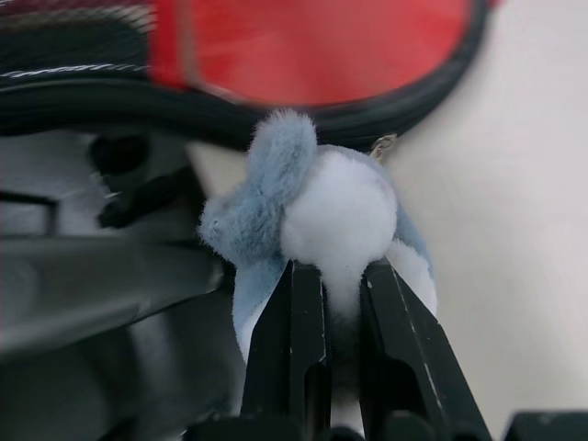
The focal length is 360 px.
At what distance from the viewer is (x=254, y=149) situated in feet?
0.275

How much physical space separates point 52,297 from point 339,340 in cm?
27.7

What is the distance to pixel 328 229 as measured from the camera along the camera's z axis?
0.079m

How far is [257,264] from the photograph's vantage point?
9.1 centimetres

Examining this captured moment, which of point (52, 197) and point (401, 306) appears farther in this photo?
point (52, 197)

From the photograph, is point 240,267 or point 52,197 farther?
point 52,197

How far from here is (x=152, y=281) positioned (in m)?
0.387

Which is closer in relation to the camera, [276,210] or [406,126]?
[276,210]

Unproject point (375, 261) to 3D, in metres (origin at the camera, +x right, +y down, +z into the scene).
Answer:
(0.019, 0.009, 0.082)

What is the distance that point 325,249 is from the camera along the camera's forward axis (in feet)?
0.259

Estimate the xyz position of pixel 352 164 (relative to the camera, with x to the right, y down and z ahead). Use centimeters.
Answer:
(1.5, -1.3, 8.6)

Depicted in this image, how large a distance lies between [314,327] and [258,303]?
2.8 cm

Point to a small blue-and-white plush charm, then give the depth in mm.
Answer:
(335, 207), 79 mm

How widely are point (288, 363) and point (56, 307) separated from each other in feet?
0.936

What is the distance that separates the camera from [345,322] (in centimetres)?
7.7

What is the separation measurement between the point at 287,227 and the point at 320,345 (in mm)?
29

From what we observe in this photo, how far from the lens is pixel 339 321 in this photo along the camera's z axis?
7.7 centimetres

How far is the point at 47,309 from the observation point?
0.270 metres
